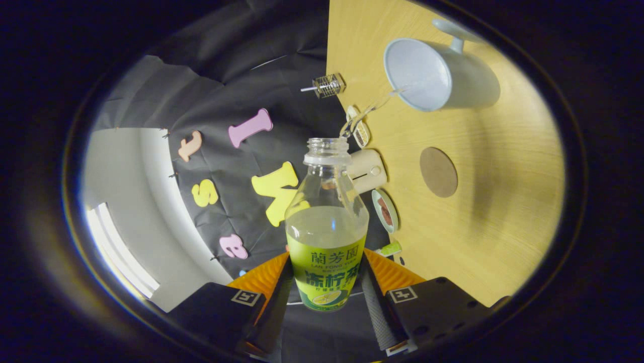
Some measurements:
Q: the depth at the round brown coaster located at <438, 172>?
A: The depth is 27.8 cm.
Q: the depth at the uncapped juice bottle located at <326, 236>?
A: The depth is 9.2 cm.
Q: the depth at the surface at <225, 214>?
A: The depth is 88.5 cm.
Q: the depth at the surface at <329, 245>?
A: The depth is 9.2 cm.
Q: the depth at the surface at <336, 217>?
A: The depth is 9.6 cm.
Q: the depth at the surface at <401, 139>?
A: The depth is 39.6 cm.
